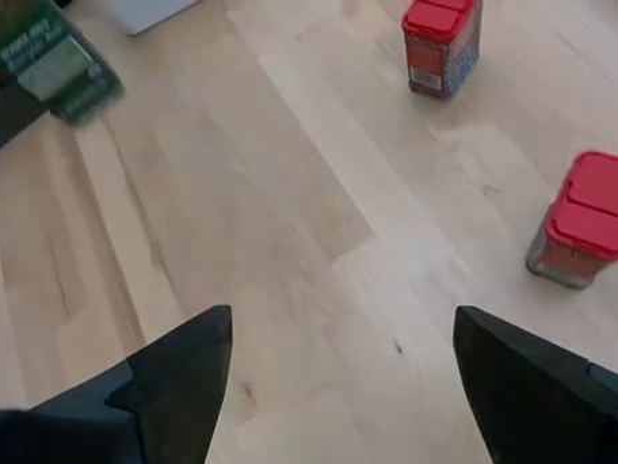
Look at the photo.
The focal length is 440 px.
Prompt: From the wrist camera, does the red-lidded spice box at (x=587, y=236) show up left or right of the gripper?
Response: right

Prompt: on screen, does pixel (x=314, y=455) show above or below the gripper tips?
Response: below

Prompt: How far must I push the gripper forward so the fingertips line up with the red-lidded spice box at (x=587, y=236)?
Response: around 0.147 m

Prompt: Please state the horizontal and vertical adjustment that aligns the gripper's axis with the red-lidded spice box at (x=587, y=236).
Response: 0.159 m to the right, 0.030 m down

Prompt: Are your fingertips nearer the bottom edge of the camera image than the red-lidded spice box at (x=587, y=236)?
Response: yes

